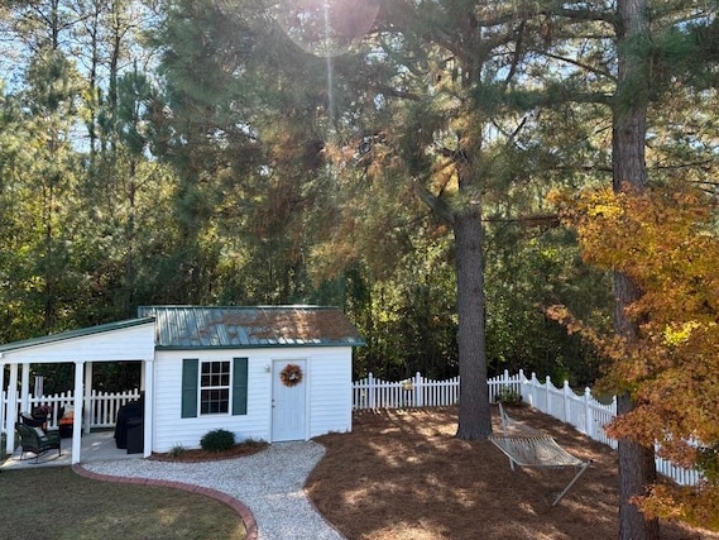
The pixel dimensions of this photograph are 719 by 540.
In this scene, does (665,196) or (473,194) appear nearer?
(665,196)

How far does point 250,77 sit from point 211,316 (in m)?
5.04

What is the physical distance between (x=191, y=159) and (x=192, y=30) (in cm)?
460

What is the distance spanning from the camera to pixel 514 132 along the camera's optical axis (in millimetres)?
7308

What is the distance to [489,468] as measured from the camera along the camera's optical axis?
8447 mm

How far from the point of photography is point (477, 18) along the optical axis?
8.31m

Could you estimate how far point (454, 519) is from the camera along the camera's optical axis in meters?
6.48

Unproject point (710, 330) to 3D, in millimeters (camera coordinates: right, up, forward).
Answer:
(2644, -456, 4113)

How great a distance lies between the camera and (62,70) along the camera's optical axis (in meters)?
13.0

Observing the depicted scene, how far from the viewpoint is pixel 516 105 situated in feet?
20.7

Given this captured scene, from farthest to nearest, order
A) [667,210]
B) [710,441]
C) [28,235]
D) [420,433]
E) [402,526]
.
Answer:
[28,235], [420,433], [402,526], [667,210], [710,441]

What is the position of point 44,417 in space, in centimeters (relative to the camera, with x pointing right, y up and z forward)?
(-617, -289, 1048)

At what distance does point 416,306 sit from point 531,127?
33.3ft

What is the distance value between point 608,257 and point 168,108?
10.7 metres

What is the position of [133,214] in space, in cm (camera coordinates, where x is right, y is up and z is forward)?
(-583, 144, 1379)

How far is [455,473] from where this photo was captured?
827 cm

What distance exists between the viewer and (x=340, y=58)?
8180 mm

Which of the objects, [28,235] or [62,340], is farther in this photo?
[28,235]

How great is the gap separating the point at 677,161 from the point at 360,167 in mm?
5437

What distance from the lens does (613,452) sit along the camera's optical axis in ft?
31.4

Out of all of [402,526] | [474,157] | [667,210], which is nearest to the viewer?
[667,210]

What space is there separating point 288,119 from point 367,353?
954cm

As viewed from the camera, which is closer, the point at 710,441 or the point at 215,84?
the point at 710,441
